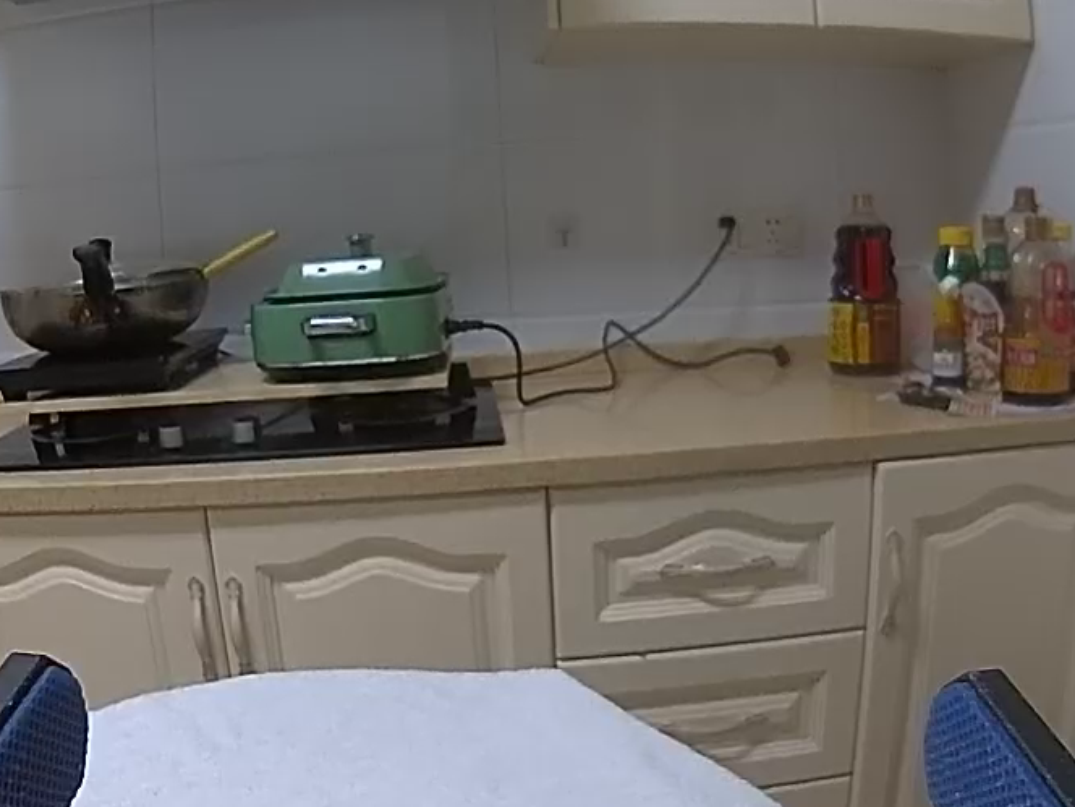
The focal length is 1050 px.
Moving the frying pan near (96, 320) the least distance sideways to touch a side border, which border, left or right, would it touch? -> Left
After turning this image 90 degrees to the right, is the frying pan near (96, 320) in the top or bottom half? -> Top
